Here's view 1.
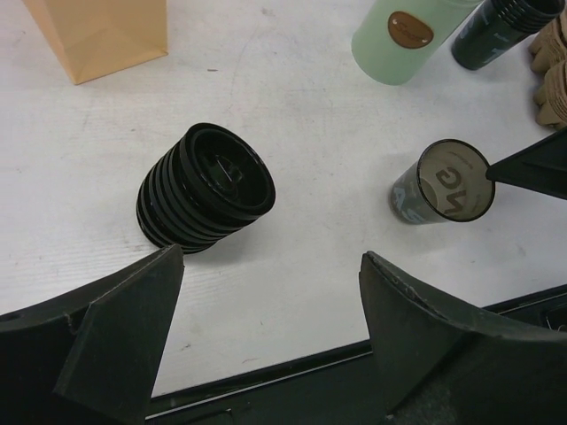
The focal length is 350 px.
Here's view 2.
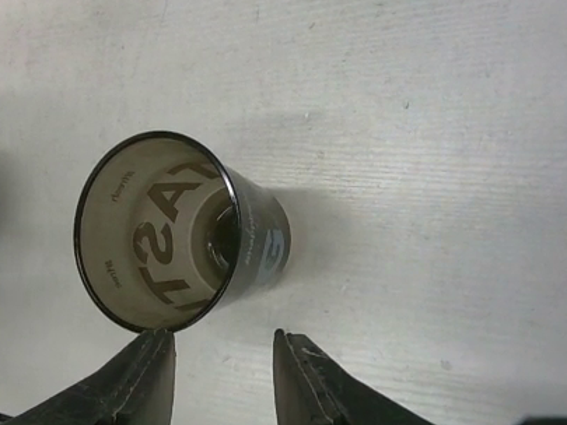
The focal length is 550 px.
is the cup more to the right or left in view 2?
Left
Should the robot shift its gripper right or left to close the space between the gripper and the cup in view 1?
Right
